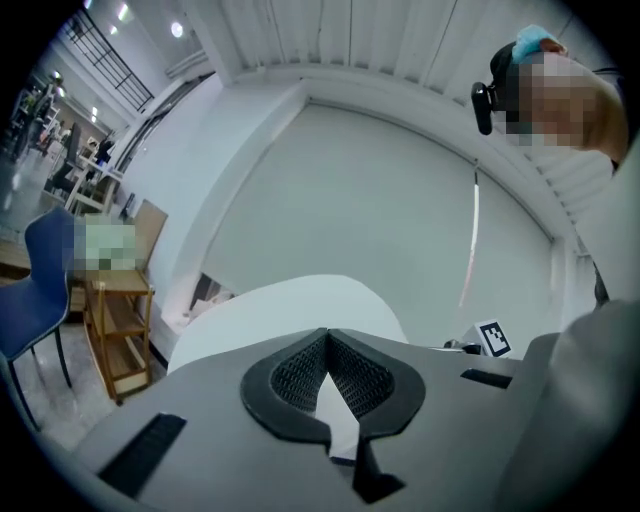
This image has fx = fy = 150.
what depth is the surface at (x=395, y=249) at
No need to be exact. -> 32 inches
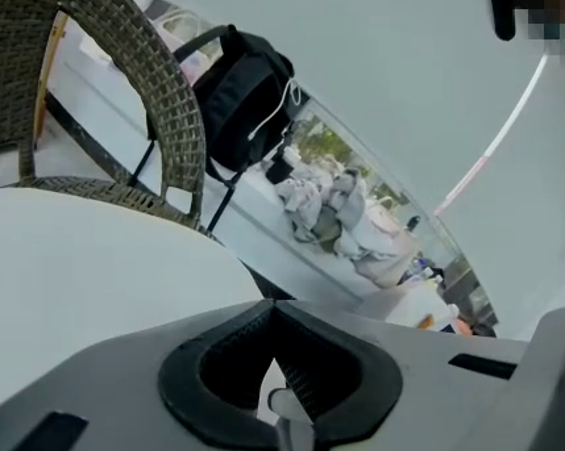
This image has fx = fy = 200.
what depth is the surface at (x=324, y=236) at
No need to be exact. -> 26 inches
